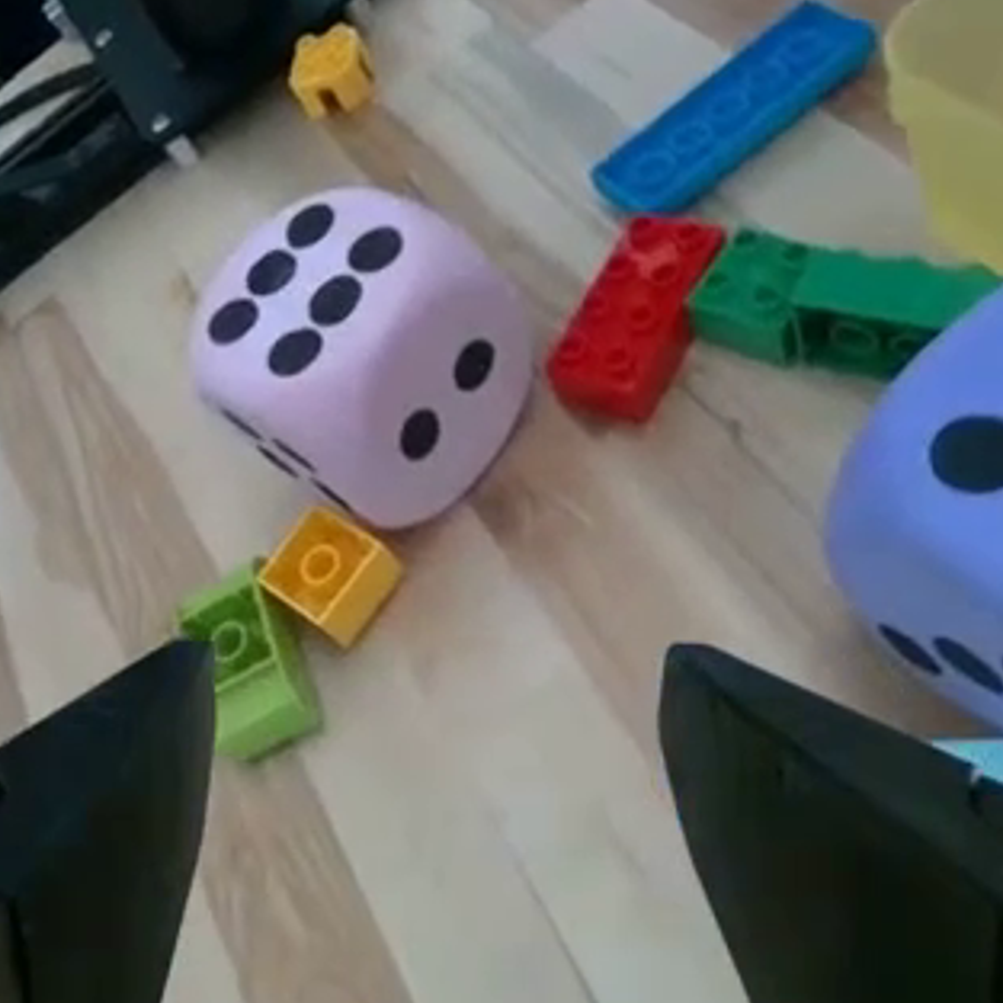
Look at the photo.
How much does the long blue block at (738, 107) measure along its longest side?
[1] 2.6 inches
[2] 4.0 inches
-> 2
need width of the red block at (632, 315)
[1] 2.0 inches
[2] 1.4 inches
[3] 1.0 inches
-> 2
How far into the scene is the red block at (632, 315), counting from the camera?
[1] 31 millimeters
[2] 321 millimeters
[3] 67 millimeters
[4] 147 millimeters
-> 2
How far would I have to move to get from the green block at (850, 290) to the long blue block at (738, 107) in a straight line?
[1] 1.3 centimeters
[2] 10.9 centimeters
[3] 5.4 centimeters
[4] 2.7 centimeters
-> 2
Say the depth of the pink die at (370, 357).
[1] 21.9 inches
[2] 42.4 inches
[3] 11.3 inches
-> 3
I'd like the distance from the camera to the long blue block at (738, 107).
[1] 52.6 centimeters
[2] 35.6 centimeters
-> 2
